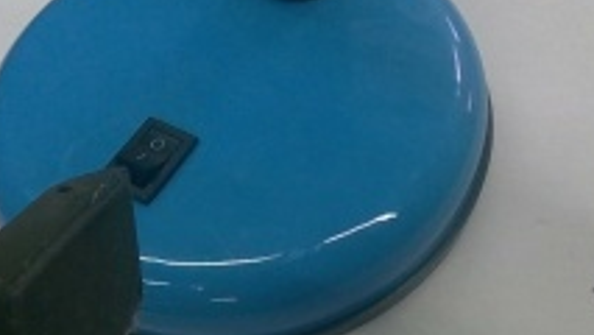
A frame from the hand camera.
(1) please estimate depth for the black rocker switch @ [157, 154]
Use centimetres. No need to be exact. Return JSON.
Solution: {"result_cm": 15}
(2) Is pixel [486, 127] nearer than 10 cm to the camera or not? Return JSON.
Solution: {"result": false}
(3) Depth estimate for pixel [506, 37], please. Use centimetres. No need to be exact. Return JSON.
Solution: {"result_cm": 19}
(4) How far is pixel [283, 12] beyond pixel [207, 333] as seen from the camera, in centimetres? No need to be exact. Return JSON.
Solution: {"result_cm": 4}
(5) What's the z-distance of pixel [59, 135] from the camera, in centimetres? No need to be exact. Return JSON.
Solution: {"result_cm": 16}
(6) How far into the scene is pixel [500, 233], counting from the camera, in centimetres? No need to be exact. Return JSON.
Solution: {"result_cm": 16}
(7) Has pixel [191, 71] got more than 23 cm of space between it and the camera? Return JSON.
Solution: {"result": false}
